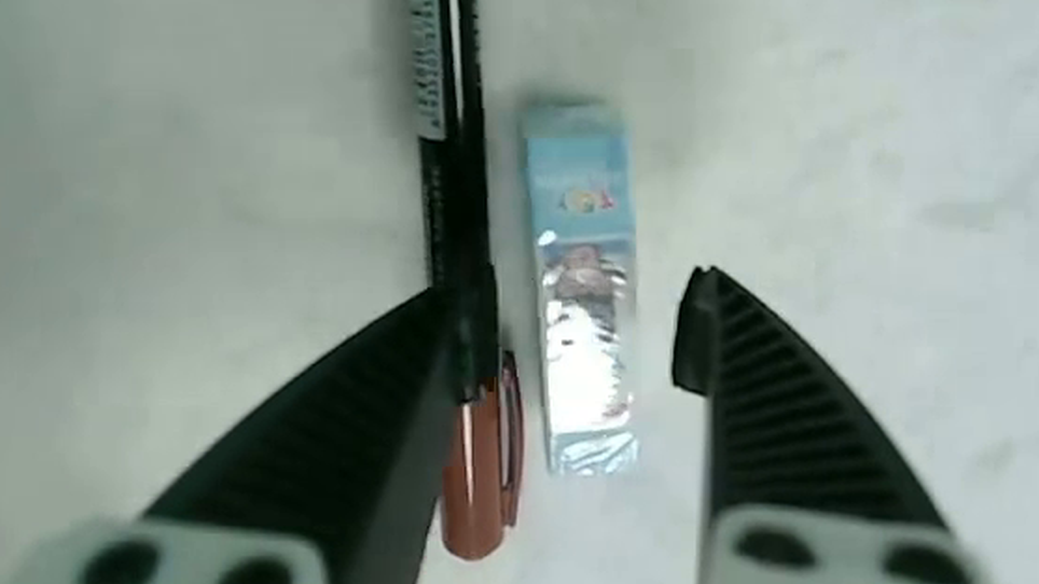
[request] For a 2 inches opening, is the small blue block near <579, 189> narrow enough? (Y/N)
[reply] Y
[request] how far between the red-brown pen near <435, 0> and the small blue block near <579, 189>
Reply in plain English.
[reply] The vector from the red-brown pen near <435, 0> to the small blue block near <579, 189> has a length of 1.5 inches.
